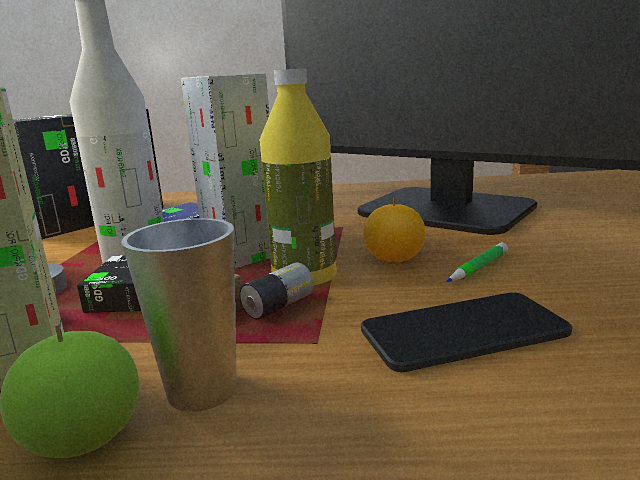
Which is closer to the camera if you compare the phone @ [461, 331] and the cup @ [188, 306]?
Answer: cup
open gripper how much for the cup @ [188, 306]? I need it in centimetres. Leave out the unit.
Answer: 5.4
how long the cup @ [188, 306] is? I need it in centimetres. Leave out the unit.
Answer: 12.3
